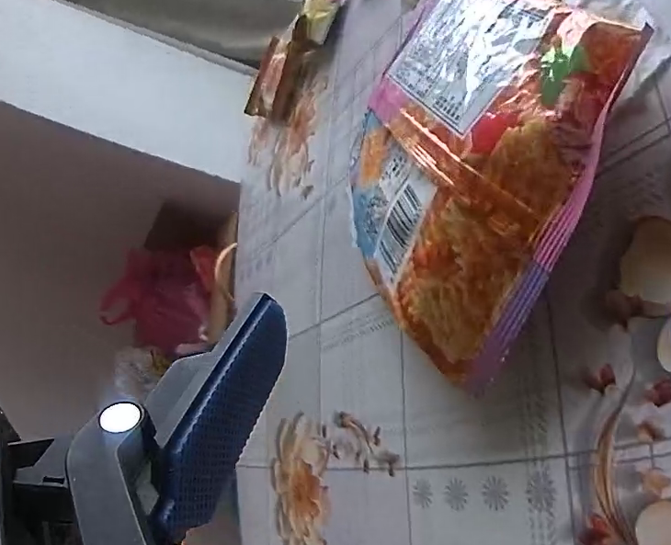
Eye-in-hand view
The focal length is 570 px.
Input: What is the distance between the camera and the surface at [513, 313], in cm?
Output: 18.0 centimetres from the camera.
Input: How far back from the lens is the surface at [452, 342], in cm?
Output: It's roughly 19.7 centimetres from the lens.
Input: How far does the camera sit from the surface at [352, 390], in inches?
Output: Somewhere near 12.6 inches.
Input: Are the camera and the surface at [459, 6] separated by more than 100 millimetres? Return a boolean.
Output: true
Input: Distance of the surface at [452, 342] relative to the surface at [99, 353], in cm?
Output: It's about 138.7 centimetres.
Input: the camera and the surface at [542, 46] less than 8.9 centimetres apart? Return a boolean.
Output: false
